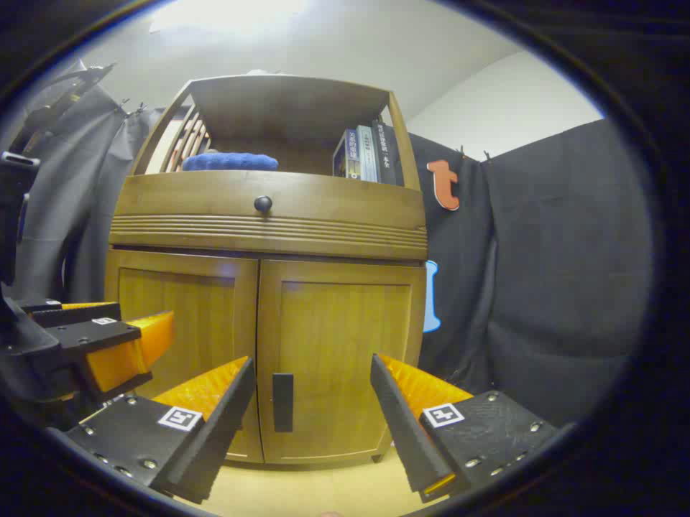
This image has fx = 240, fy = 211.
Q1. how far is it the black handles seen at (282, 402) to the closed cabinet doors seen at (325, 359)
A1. 0.096 m

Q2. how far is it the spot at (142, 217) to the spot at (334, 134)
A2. 0.632 m

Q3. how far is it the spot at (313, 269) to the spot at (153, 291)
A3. 0.232 m

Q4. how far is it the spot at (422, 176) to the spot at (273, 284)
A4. 0.895 m

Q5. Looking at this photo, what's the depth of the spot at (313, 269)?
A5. 0.301 m

